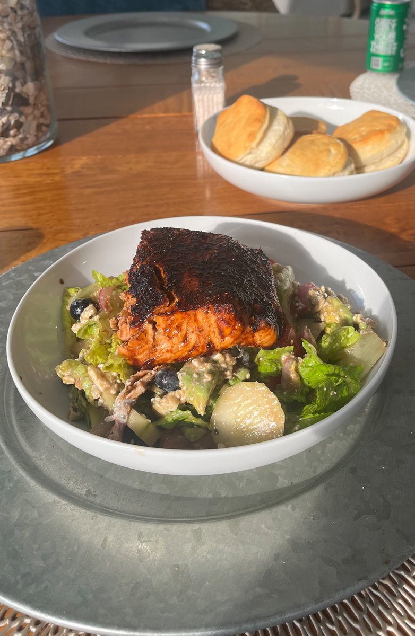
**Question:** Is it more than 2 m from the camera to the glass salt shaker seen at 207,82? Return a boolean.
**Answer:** false

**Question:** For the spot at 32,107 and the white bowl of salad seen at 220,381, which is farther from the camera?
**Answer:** the spot at 32,107

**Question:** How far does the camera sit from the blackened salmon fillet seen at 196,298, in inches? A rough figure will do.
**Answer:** 20 in

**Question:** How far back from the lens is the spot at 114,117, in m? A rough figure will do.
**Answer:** 0.91 m

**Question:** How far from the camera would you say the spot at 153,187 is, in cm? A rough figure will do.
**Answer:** 77 cm

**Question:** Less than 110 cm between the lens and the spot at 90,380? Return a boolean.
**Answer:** true

